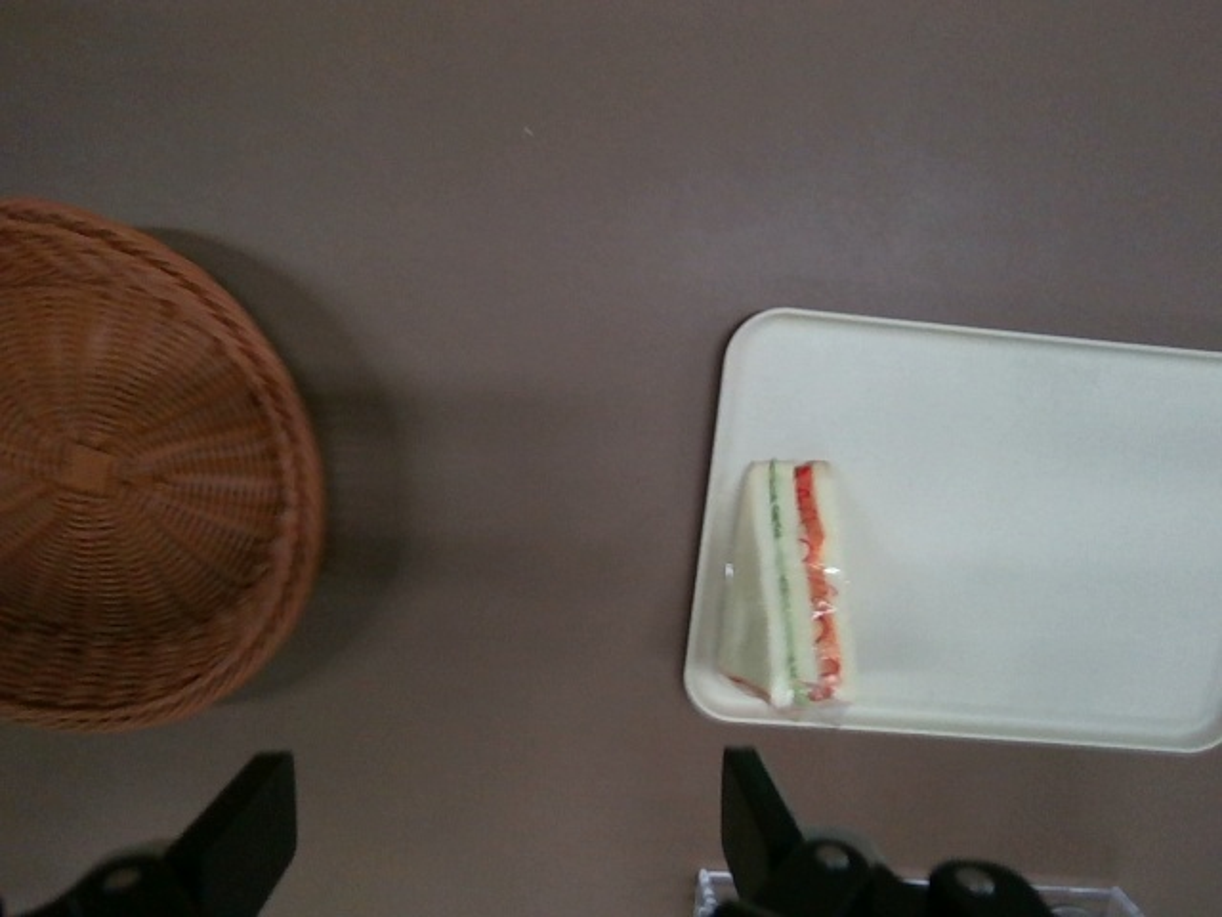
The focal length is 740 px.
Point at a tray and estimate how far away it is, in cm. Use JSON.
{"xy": [1032, 518], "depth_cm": 46.8}
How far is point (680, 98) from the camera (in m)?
0.41
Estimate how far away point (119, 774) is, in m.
0.49
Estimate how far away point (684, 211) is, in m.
0.43
